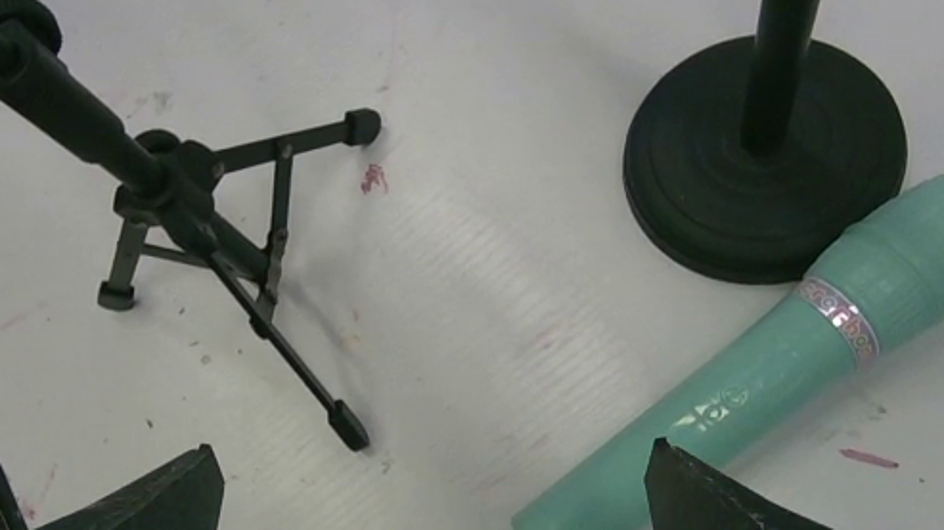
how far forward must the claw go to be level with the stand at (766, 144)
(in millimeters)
172 mm
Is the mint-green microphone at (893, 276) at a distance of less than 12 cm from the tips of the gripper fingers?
no
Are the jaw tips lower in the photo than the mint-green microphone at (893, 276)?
yes
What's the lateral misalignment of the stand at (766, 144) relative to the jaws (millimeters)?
right: 126 mm
